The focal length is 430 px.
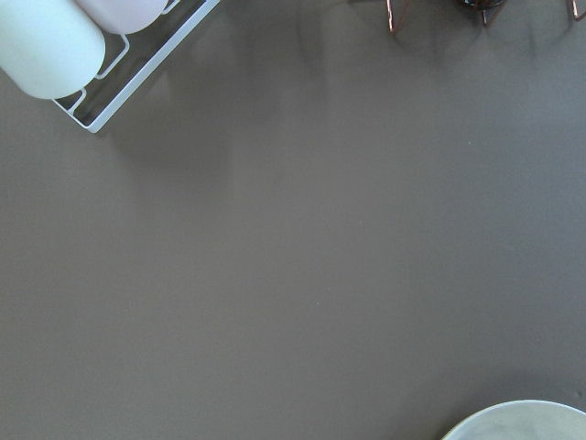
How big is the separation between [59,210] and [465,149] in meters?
0.381

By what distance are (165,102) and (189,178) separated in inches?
3.09

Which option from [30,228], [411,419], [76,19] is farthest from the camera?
[30,228]

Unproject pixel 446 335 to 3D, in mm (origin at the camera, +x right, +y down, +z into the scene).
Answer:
(134, 99, 374)

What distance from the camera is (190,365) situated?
376 millimetres

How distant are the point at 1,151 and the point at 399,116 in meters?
0.380

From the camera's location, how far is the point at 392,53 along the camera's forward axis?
0.408 meters

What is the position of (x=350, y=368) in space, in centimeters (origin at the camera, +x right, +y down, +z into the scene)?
(5.0, 12.8, 37.2)

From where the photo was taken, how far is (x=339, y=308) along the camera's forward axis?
1.244ft

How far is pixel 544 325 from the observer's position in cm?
37.4

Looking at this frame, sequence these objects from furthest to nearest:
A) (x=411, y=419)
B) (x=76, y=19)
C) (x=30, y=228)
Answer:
(x=30, y=228)
(x=411, y=419)
(x=76, y=19)

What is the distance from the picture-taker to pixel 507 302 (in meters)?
0.377

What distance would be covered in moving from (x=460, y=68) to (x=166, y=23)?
28.6cm

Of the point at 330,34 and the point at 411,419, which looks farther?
the point at 330,34

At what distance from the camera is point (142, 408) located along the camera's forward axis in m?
0.372

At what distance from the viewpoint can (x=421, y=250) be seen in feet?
1.260

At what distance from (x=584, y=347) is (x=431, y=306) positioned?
137mm

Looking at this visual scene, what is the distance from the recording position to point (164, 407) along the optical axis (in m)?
0.372

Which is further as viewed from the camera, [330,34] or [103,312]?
[330,34]

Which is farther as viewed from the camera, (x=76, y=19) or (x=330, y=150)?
(x=330, y=150)

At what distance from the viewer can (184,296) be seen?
0.384m

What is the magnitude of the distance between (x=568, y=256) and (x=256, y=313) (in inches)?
11.15

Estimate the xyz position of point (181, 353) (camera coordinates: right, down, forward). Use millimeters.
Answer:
(-99, 116, 378)
